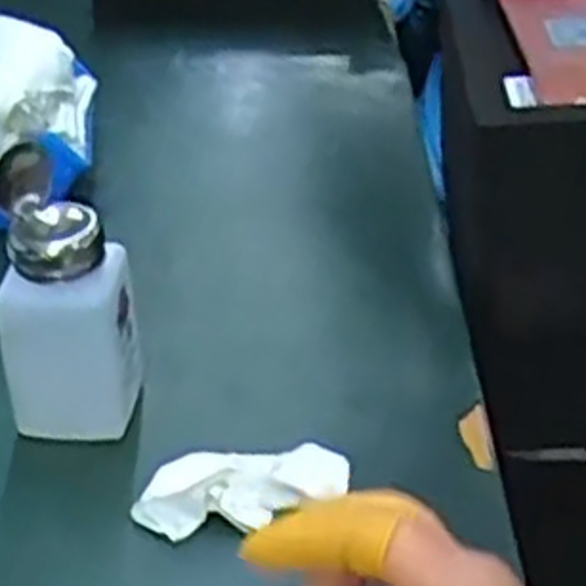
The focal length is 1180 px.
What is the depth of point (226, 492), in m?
0.487
